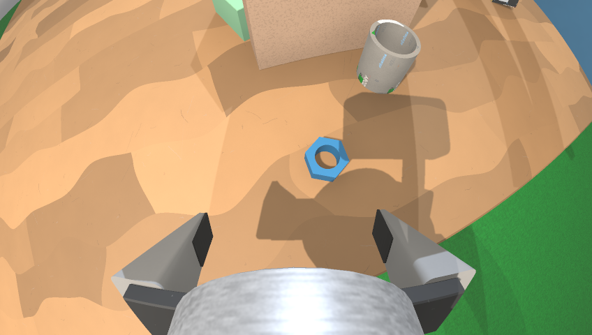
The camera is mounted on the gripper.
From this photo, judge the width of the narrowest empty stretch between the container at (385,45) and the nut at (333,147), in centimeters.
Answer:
6
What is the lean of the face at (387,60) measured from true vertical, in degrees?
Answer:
0
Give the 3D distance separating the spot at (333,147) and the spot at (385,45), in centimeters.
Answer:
10
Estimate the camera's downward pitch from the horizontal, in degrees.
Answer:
75
